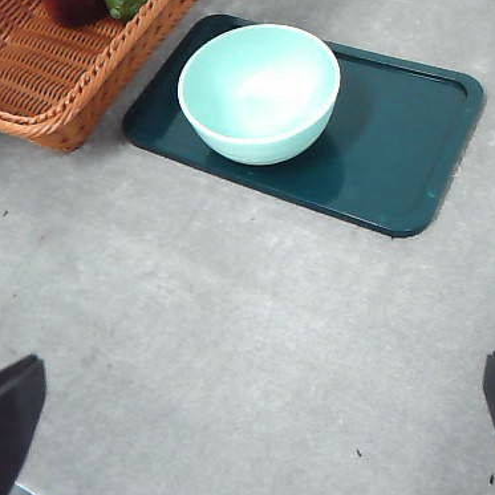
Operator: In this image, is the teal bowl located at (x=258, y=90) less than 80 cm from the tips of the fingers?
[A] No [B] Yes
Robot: [B] Yes
